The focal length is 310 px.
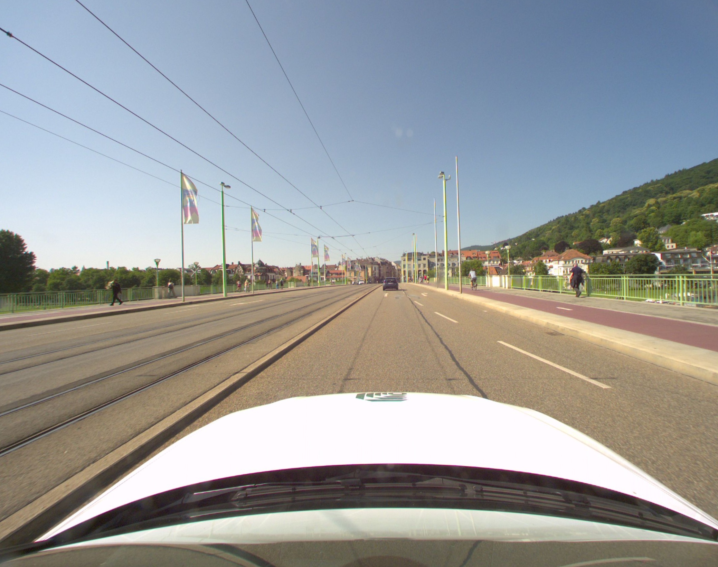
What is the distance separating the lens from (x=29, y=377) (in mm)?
5190

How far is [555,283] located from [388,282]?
59.1 ft

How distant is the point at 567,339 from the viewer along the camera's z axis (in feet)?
22.7

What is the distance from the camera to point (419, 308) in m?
14.8

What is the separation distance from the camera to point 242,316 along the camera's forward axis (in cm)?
1278

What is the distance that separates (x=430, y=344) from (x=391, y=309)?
24.5ft

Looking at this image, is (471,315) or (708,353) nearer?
(708,353)

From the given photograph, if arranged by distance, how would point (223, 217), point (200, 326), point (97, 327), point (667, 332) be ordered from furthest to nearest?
point (223, 217)
point (97, 327)
point (200, 326)
point (667, 332)

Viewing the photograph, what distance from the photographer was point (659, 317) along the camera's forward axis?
794 cm

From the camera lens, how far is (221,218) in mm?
30225

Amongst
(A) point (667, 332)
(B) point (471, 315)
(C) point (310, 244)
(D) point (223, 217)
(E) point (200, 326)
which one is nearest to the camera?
(A) point (667, 332)

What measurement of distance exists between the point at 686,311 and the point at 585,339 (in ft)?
15.8

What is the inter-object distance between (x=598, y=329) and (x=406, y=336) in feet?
14.4

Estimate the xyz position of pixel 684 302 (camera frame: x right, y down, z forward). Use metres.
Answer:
(10.83, 0.62, 9.79)

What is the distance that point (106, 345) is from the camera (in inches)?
305

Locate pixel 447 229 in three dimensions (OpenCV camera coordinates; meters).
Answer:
(8.15, -4.89, 28.09)

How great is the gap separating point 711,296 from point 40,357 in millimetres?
17257

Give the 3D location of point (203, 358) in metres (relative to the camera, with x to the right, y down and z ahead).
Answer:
(-2.86, 1.37, 6.02)

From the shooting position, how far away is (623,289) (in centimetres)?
1240

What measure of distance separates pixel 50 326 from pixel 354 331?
13693 millimetres

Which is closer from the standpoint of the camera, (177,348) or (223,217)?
(177,348)

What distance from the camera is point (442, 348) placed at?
6.44m

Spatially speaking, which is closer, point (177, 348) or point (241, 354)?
point (241, 354)
